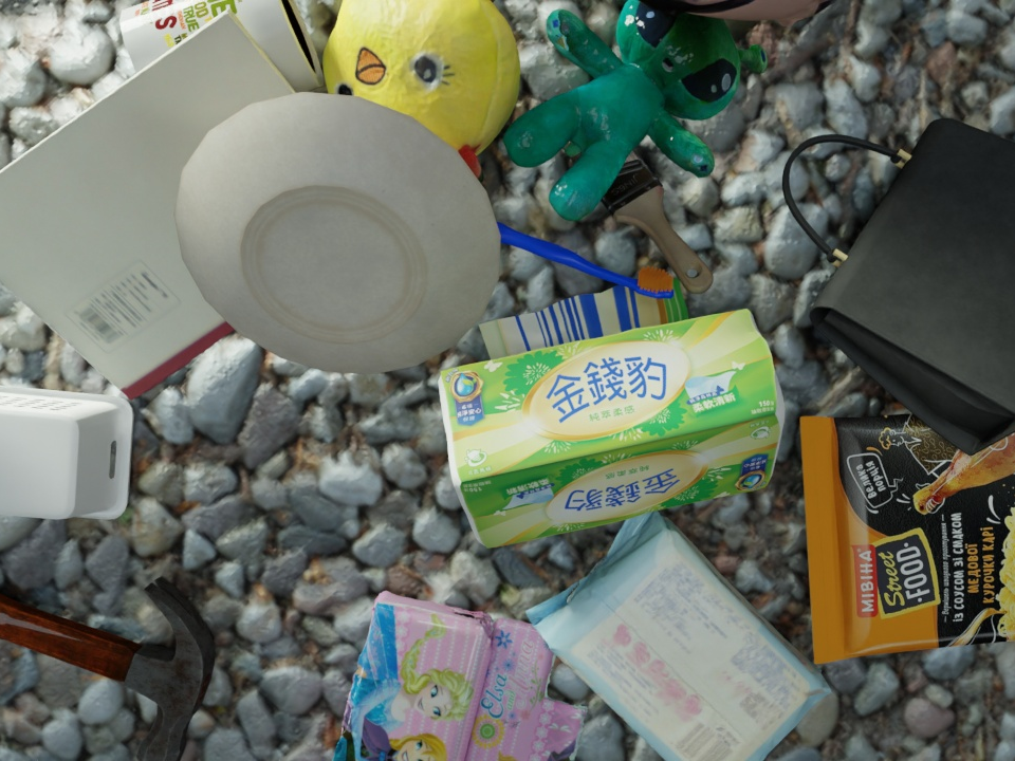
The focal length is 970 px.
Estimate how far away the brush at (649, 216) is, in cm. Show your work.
Edge pixels: (617, 175), (706, 290)
Physical size parallel to the image plane ≈ 9.2 cm
Size in the image = √((706 - 617)² + (290 - 175)²) = 145 px
Depth = focal length · physical size / size in the image = 970 · 9.2 / 145 = 61.5 cm
